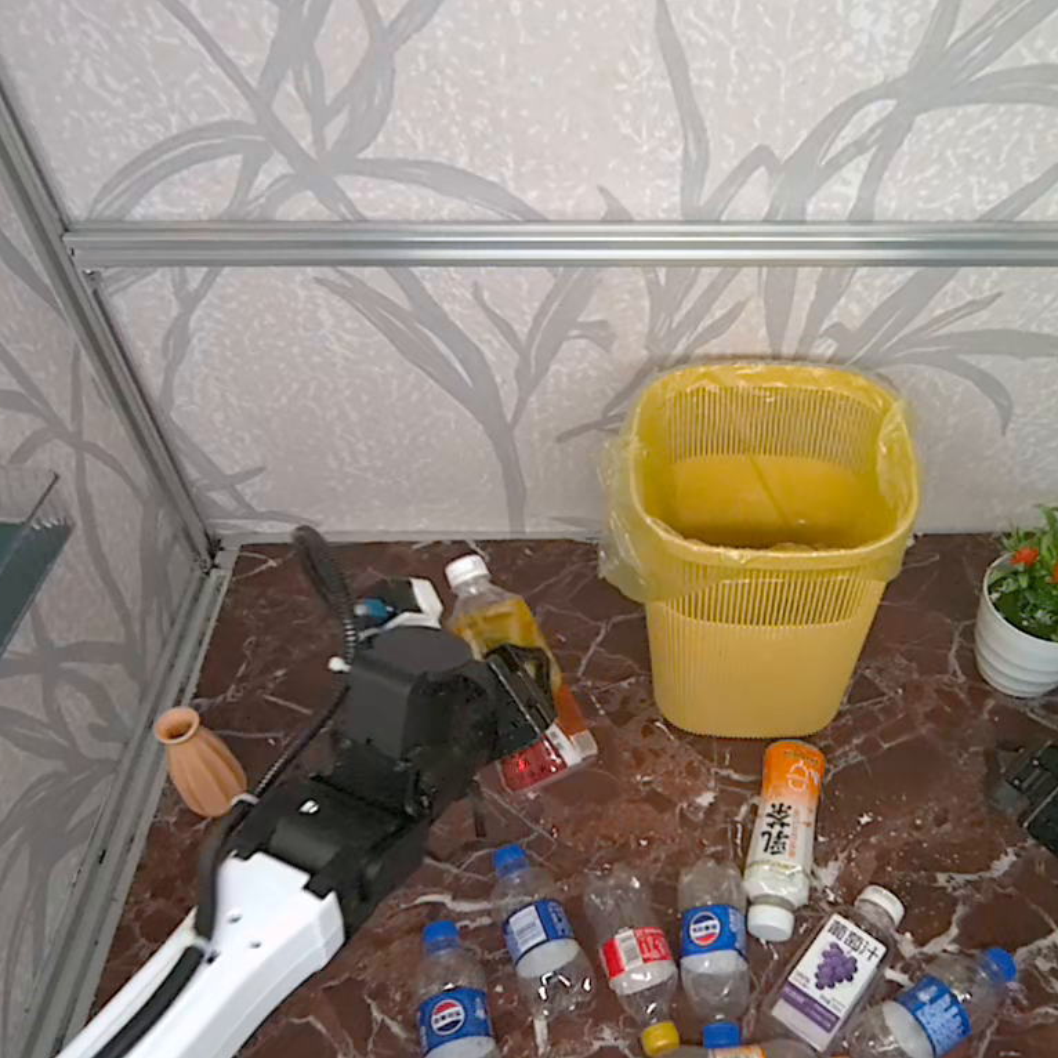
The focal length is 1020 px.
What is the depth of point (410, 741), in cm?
57.9
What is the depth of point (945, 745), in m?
1.050
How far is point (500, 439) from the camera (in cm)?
116.4
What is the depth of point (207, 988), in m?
0.473
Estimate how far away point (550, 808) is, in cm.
100.2
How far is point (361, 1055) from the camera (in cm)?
85.3
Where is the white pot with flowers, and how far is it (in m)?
(1046, 609), 1.052 m
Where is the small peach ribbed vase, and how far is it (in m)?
(209, 776), 0.943 m
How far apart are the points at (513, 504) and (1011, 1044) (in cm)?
78.8
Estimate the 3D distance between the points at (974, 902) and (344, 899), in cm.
62.8
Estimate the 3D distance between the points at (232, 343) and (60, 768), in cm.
46.2
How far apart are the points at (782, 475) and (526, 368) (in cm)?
30.0
